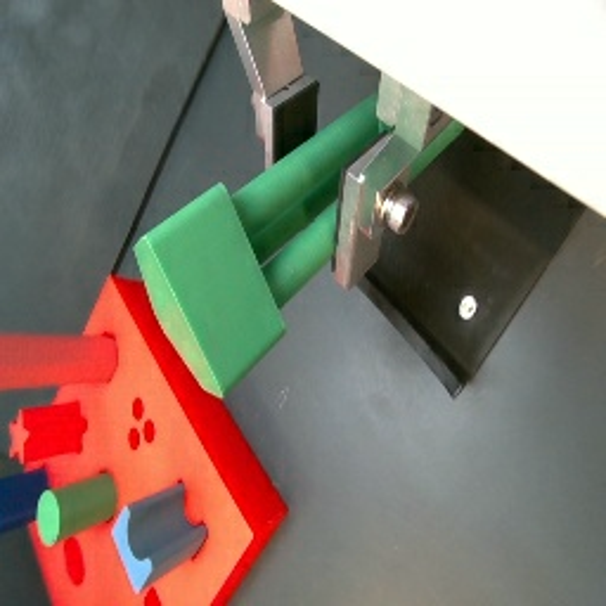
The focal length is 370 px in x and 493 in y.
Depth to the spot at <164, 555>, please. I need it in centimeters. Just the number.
24.6

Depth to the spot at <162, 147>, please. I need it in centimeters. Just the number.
38.7

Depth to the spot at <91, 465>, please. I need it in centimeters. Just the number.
35.2

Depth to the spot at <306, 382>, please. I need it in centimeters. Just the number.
30.1

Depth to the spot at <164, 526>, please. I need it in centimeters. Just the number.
27.3

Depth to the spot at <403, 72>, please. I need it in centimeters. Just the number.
7.5

